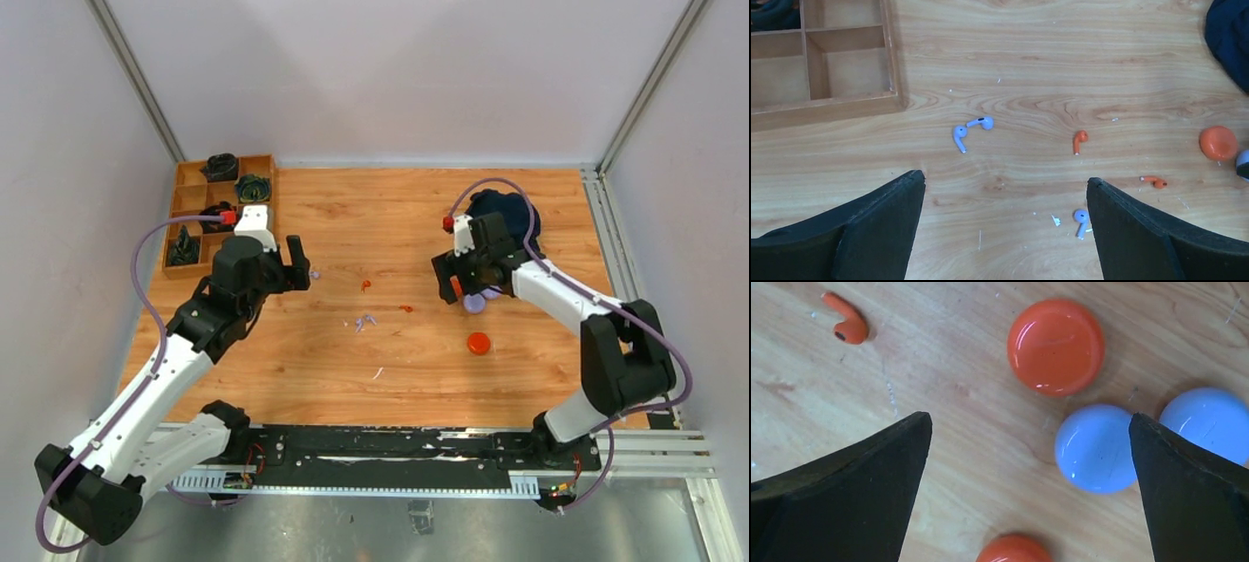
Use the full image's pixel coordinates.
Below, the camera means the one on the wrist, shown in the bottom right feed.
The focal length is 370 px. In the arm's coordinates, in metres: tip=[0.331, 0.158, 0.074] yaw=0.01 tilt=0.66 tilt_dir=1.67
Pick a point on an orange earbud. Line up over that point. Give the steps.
Orange earbud: pixel (845, 322)
Where the gripper would land: (1037, 395)
Gap right in the image ≈ -0.103 m
Gap up in the image ≈ 0.036 m
Image right, in the arm's axes = (cos(yaw), sin(yaw)) = (cos(0.01), sin(0.01)) = (1.000, 0.010)
Image up, in the arm's axes = (-sin(yaw), cos(yaw)) = (-0.010, 1.000)
Move = gap right × image right + gap up × image up = -0.103 × (1.000, 0.010) + 0.036 × (-0.010, 1.000) = (-0.103, 0.035) m
Goal = tip + move = (0.331, 0.158) + (-0.103, 0.035) = (0.228, 0.193) m
Distance to move = √((-0.103)² + 0.035²) = 0.109 m
Already lined up (within 0.02 m)? 0.109 ≥ 0.02, so no
